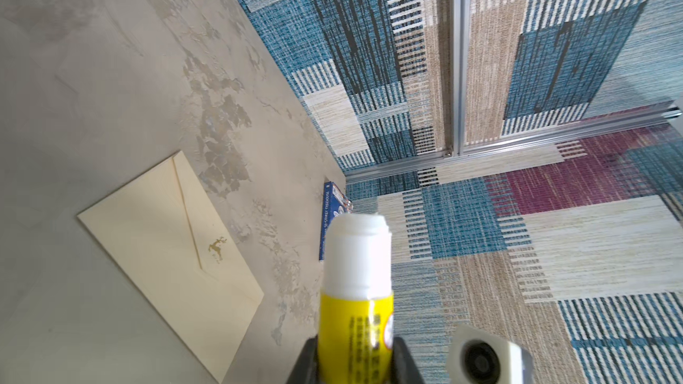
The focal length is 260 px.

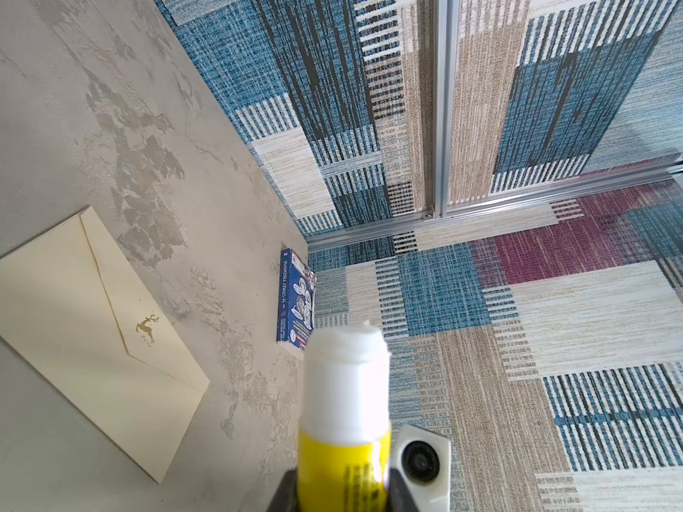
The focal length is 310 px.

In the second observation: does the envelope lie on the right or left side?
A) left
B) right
A) left
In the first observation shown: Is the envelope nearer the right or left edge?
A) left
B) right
A) left
